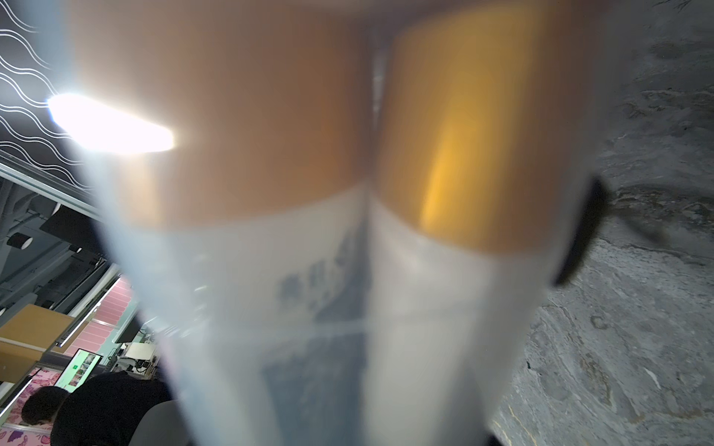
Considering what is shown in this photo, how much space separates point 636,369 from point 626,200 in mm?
171

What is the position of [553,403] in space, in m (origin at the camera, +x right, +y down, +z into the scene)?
(0.214, 0.178, 0.257)

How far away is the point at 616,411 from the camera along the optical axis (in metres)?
0.224

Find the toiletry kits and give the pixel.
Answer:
(271, 289)

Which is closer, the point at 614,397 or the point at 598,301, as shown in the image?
the point at 614,397

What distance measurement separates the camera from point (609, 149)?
1.065 feet

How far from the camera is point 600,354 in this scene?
24.7 centimetres

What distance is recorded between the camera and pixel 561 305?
11.37 inches

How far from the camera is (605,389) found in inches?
9.22

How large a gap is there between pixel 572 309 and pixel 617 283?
47 millimetres

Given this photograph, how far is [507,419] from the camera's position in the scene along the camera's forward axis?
278mm

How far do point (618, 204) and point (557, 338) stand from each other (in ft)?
0.533

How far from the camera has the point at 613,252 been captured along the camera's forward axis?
27.6 centimetres

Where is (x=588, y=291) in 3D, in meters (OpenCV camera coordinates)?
(0.270, 0.076, 0.277)

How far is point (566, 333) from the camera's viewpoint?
27.4 centimetres

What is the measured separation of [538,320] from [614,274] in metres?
0.087
